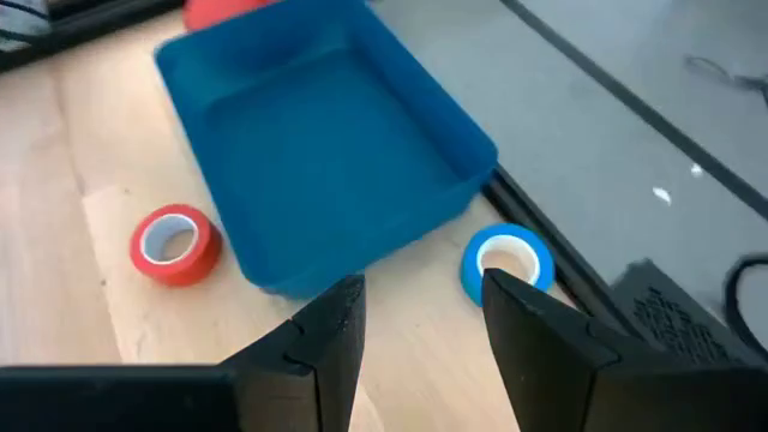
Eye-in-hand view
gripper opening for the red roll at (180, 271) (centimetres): 6.5
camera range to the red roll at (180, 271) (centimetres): 28.2
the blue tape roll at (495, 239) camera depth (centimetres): 28.2
